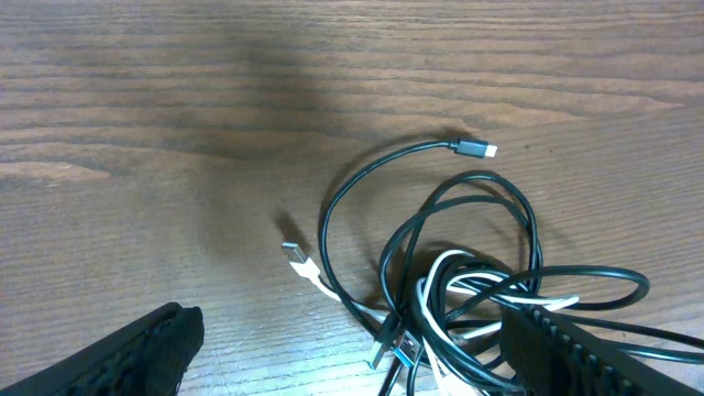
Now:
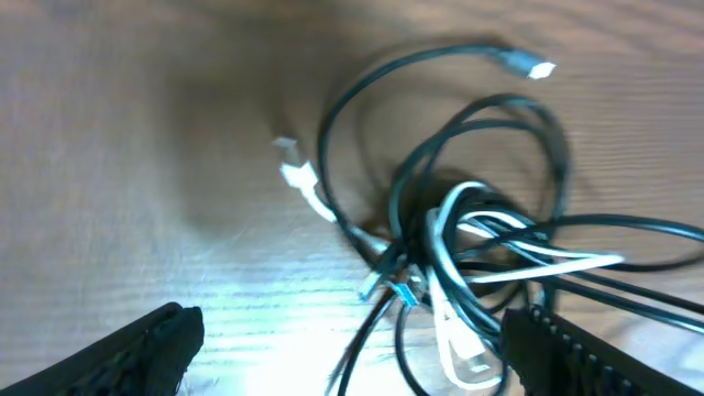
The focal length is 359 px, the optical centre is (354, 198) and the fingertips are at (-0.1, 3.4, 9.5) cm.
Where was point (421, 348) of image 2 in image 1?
out of view
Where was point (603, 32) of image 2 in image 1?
[540, 108]
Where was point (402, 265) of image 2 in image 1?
[398, 332]
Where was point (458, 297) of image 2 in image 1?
[448, 354]
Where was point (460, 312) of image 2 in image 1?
[452, 367]
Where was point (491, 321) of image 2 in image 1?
[485, 375]
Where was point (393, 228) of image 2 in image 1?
[388, 300]
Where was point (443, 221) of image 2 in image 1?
[428, 289]
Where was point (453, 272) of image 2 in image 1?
[440, 332]
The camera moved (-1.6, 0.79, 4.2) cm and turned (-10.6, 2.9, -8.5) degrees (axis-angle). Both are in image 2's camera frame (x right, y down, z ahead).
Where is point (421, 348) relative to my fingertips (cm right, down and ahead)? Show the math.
Same point in image 1: out of view, so can't triangulate
Estimated depth ≈ 21.4 cm
Right of the camera = (x − centre x) × depth / focal length = (421 − 354) × 21.4 / 359 = 4.0 cm
Down from the camera = (y − centre y) × depth / focal length = (348 − 198) × 21.4 / 359 = 8.9 cm
From the fingertips = (right, down, depth) − fingertips = (4.0, 8.9, 21.4) − (-0.1, 3.4, 9.5) = (4.1, 5.5, 11.9) cm
Would closing now pinch that exact spot? no
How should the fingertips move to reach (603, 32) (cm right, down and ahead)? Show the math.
Same point in image 1: (540, 108)
Lens distortion: small
Without the rotation = (540, 108) rotated by (10.6, -2.9, 8.5) degrees = (544, 66)
Disparity in x = 544 − 603 = -59 px
Pixels from centre = 544 − 354 = 190 px
Depth = (focal length × move right − pixels from centre × move ahead) / disparity = (359 × (-1.6) − 190 × 4.2) / (-59) = (-574.4 − 798) / (-59) = -1372.4 / (-59) = 23.3 cm
Right of the camera ≈ 16.5 cm
Down from the camera ≈ -10.9 cm
From the fingertips = (right, down, depth) − fingertips = (16.5, -10.9, 23.3) − (-0.1, 3.4, 9.5) = (16.6, -14.3, 13.8) cm
Would closing now pinch that exact spot? no
